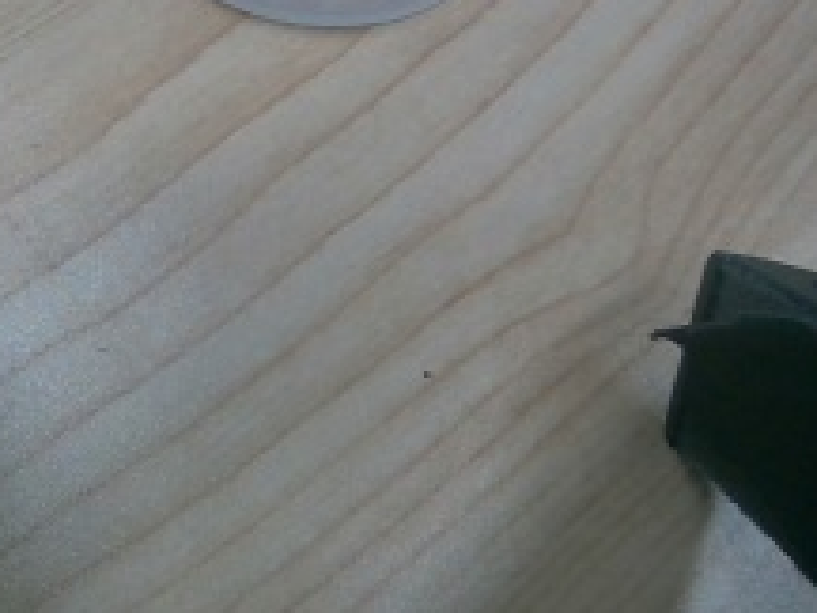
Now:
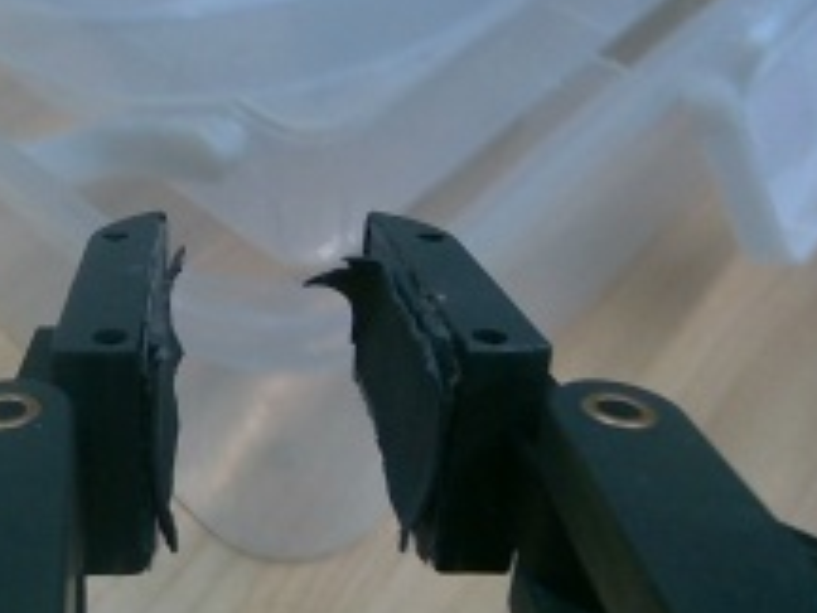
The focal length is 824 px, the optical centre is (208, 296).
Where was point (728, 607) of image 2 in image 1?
on the gripper
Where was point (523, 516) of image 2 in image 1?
on the gripper
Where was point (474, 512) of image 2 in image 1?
on the gripper
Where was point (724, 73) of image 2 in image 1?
out of view
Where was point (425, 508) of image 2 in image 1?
on the gripper
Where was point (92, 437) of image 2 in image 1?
on the gripper
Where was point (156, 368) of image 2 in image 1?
on the gripper
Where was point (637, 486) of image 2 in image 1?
on the gripper
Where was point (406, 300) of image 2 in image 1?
on the gripper
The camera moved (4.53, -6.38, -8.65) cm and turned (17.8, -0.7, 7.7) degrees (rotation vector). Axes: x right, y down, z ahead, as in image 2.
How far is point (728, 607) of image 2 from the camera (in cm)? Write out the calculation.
In image 1: it moves with the camera, so can't triangulate
Estimated depth ≈ 5.3 cm
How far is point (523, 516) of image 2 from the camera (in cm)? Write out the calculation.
In image 1: it moves with the camera, so can't triangulate
Estimated depth ≈ 8.0 cm
